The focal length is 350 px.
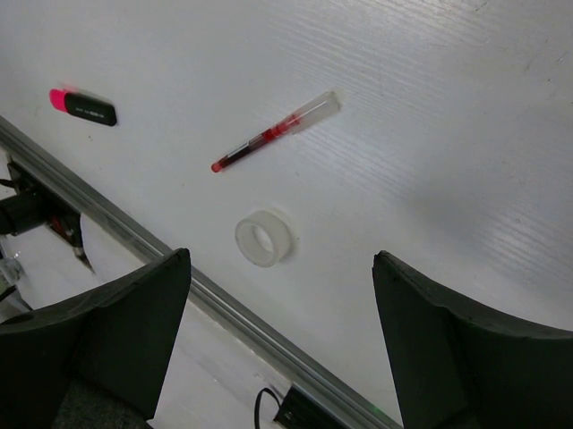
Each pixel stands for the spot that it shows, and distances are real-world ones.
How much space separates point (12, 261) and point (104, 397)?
40.53 inches

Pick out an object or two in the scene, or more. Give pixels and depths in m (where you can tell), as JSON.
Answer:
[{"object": "red pen", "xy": [274, 132], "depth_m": 0.273}, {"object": "clear tape ring", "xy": [264, 238]}]

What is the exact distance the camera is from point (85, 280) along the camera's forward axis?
0.670 m

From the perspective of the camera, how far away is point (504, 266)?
0.226 meters

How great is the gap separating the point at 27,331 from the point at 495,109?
0.220m

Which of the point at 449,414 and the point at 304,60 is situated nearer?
the point at 449,414

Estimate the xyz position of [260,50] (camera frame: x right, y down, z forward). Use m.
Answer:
(-0.025, -0.119, 0.257)

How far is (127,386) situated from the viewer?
0.309 feet

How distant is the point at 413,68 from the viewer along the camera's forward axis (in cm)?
20.7

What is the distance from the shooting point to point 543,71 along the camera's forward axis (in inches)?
6.87

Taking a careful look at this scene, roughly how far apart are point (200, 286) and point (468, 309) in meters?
0.404

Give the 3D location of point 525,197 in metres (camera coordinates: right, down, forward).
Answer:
(0.134, -0.009, 0.203)

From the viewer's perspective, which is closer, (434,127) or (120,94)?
(434,127)

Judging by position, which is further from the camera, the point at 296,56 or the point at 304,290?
the point at 304,290

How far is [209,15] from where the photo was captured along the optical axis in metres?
0.269

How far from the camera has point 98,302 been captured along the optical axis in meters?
0.087

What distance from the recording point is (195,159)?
0.348 metres

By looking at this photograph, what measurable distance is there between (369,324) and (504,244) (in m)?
0.140
